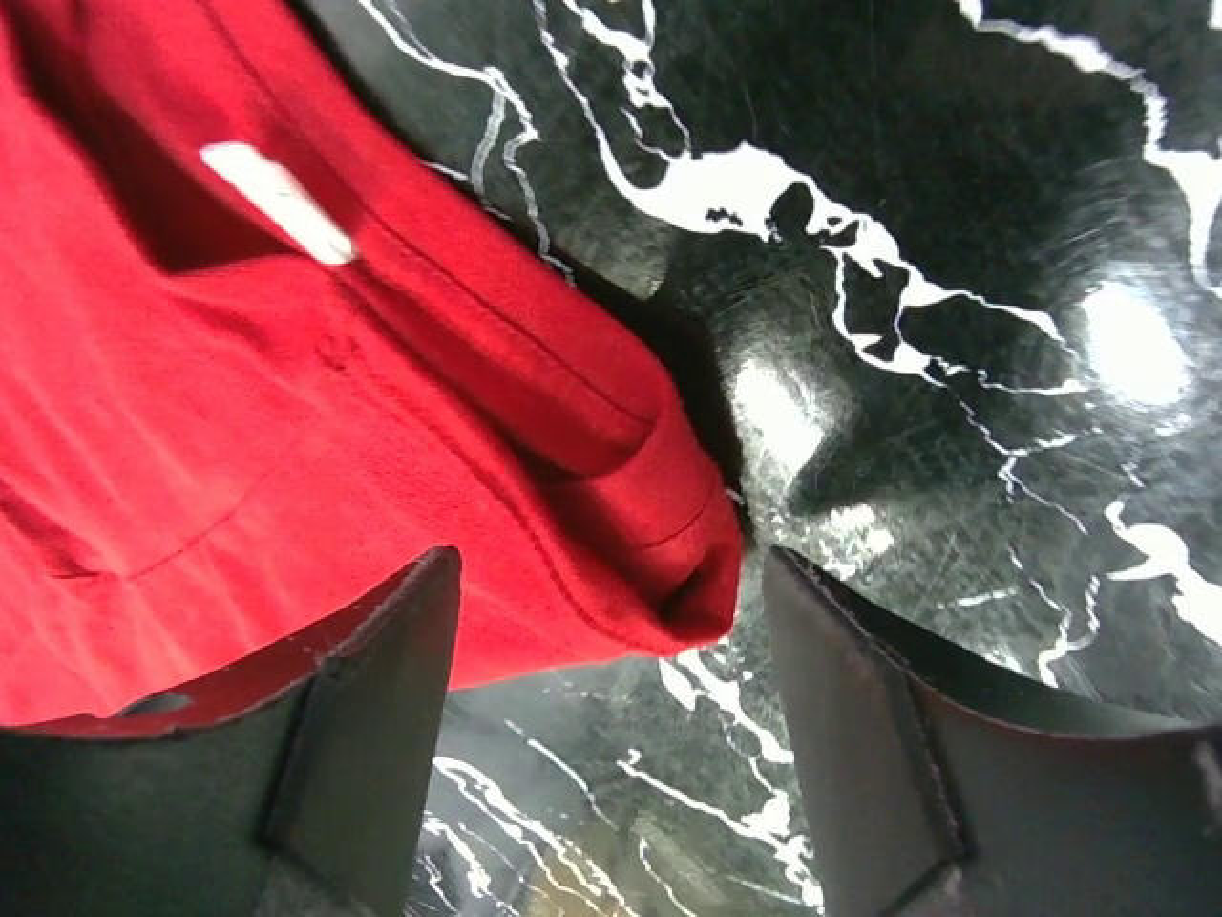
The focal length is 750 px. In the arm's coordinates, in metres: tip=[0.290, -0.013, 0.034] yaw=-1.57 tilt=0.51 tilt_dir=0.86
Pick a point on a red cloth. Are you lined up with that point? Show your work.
Red cloth: at (249, 425)
Going straight down, the gripper lands at: (618, 552)
Gap right in the picture ≈ -0.111 m
Gap up in the picture ≈ 0.002 m
Picture right, in the arm's axes = (cos(yaw), sin(yaw)) = (cos(-1.57), sin(-1.57)) = (0.001, -1.000)
Picture up, in the arm's axes = (-sin(yaw), cos(yaw)) = (1.000, 0.001)
Move = gap right * picture right + gap up * picture up = -0.111 * (0.001, -1.000) + 0.002 * (1.000, 0.001) = (0.002, 0.111) m
Target = tip + move = (0.290, -0.013) + (0.002, 0.111) = (0.292, 0.098) m
Length of the move = sqrt(0.002^2 + 0.111^2) = 0.111 m
Lined up (within 0.02 m)? 0.111 >= 0.02, so no
